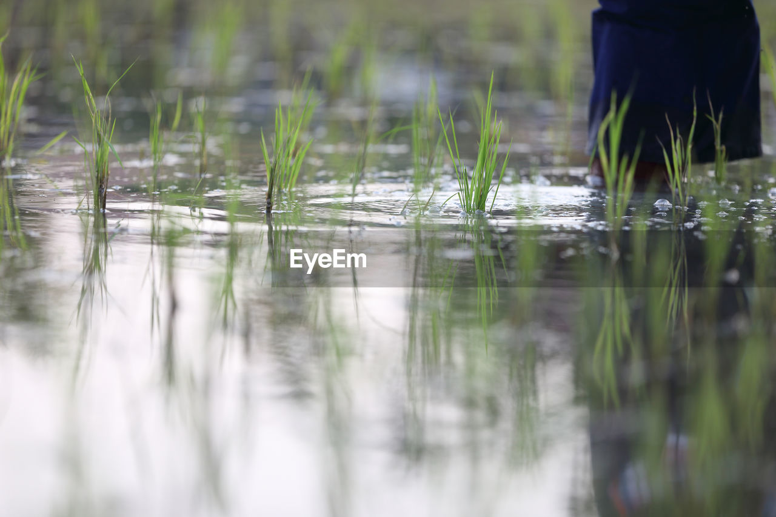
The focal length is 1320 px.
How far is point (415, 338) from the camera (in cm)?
121.1
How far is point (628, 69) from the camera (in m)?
1.768
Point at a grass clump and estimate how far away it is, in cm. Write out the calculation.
Location: (99, 139)
Endpoints: (79, 61), (102, 210)
Span in pixels = sqrt((102 - 79)**2 + (210 - 61)**2) = 151 px
Actual span ~ 18.0 cm
Distance = focal length * actual span / span in pixels = 1320 * 18.0 / 151 = 157.4 cm
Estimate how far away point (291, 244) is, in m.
1.456
